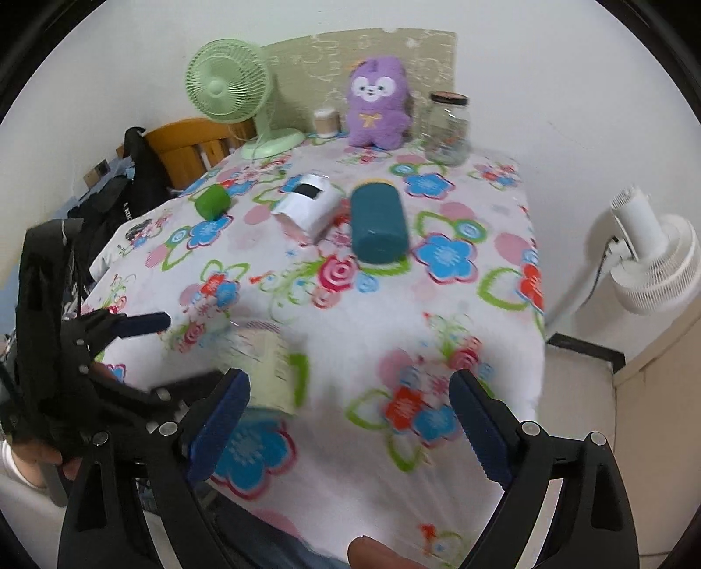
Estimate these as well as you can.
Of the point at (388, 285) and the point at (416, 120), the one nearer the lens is the point at (388, 285).
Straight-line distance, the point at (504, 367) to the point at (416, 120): 56.8 cm.
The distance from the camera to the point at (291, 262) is 32.6 cm.
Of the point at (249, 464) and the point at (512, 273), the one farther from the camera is the point at (512, 273).
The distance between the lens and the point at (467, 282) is 28.1 cm.
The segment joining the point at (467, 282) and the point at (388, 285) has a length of 9.0 cm.
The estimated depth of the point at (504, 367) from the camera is 21.7 cm.
